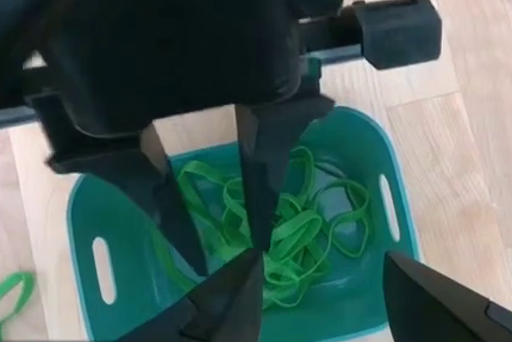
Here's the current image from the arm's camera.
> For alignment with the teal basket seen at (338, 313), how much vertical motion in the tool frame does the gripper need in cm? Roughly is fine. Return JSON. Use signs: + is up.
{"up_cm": -7}
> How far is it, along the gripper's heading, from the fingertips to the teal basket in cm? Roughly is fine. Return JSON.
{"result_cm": 7}
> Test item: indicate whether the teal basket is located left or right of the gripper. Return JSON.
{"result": "right"}
